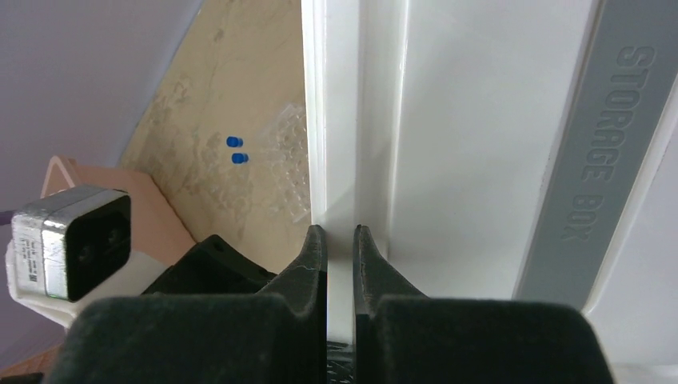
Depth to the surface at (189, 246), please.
Approx. 56.0 cm
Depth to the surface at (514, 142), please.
Approx. 14.1 cm
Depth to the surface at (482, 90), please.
Approx. 13.5 cm
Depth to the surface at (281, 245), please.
Approx. 48.1 cm
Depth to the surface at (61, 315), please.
Approx. 15.1 cm
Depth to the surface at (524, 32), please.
Approx. 12.6 cm
